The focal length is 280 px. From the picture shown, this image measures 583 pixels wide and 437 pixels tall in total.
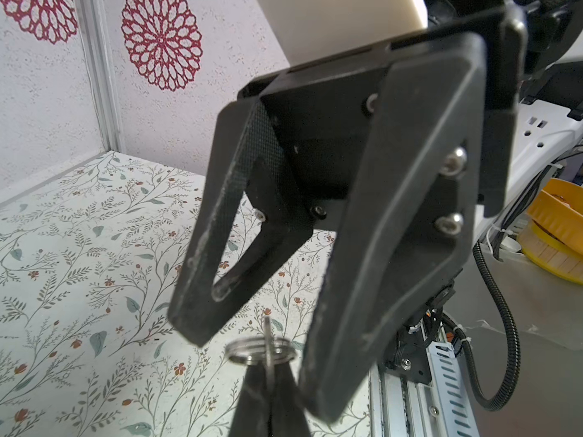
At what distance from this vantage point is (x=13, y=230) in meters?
0.460

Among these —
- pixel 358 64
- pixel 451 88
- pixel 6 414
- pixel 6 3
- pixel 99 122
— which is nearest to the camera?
pixel 451 88

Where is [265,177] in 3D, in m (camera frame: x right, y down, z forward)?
(-0.011, -0.015, 0.111)

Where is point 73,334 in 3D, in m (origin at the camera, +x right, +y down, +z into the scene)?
(-0.289, 0.143, 0.348)

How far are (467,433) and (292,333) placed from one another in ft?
0.778

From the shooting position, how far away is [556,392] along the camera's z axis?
43.2cm

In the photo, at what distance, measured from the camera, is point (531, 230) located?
0.656 meters

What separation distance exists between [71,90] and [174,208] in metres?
0.388

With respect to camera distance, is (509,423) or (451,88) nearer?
(451,88)

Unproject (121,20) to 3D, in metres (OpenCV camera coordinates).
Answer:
(-0.398, -0.435, 0.610)

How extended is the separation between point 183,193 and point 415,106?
639 mm

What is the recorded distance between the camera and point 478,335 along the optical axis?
0.476 metres

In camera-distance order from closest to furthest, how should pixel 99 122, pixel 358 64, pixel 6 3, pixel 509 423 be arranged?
pixel 358 64, pixel 509 423, pixel 6 3, pixel 99 122

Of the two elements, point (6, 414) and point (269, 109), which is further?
point (6, 414)

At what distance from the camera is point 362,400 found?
36.2 centimetres

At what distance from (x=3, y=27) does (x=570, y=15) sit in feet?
2.585

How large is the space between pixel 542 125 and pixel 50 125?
89.4 cm

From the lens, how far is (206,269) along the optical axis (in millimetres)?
86

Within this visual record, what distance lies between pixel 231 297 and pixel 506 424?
0.464 m

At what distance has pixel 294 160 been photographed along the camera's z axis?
0.407ft

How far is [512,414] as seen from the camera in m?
0.391

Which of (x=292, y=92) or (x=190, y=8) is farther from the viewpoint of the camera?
(x=190, y=8)

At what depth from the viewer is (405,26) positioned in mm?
93
